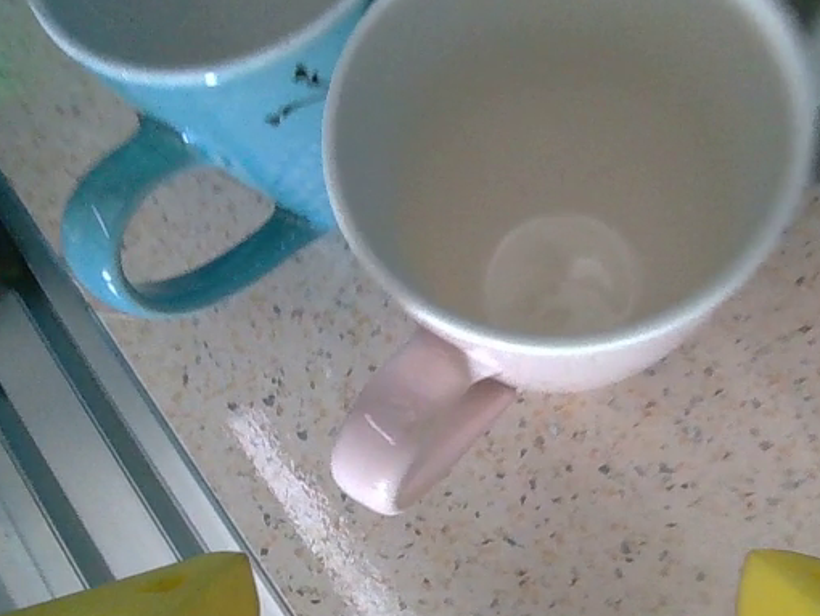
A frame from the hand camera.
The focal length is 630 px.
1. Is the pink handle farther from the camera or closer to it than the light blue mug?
Closer
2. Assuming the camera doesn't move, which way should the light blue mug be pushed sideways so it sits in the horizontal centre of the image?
Right
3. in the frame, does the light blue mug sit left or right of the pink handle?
Left
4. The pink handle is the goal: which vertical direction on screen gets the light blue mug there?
Down
